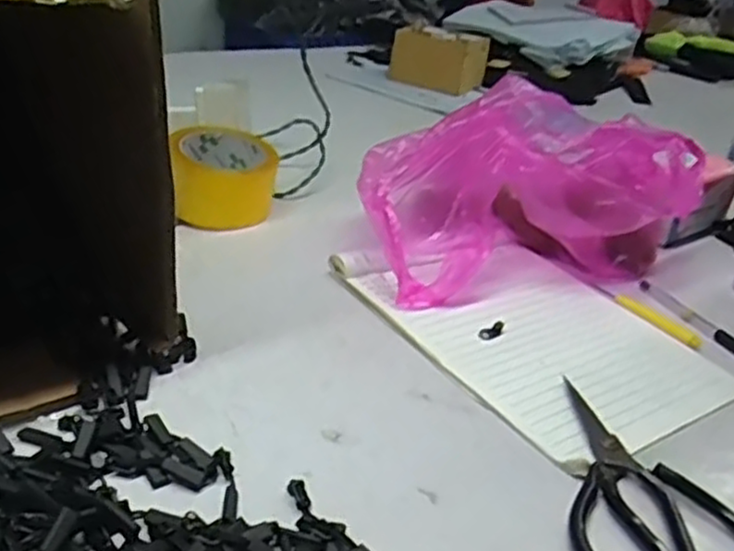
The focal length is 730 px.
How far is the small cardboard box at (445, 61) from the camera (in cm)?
121.0
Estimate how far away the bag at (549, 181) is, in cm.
64.3
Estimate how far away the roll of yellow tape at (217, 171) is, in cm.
68.4
